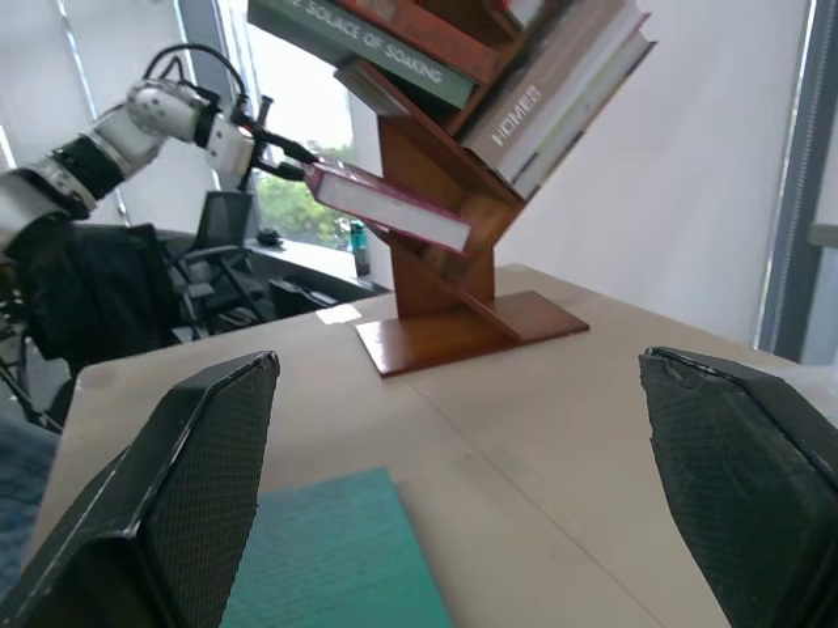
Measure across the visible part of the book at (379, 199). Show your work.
True size ≈ 19.2 cm
Opposite edges: (306, 173), (469, 233)
Apparent size = √((469 - 306)² + (233 - 173)²) = 174 px
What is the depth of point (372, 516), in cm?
36.4
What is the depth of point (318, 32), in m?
0.470
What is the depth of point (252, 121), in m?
0.507
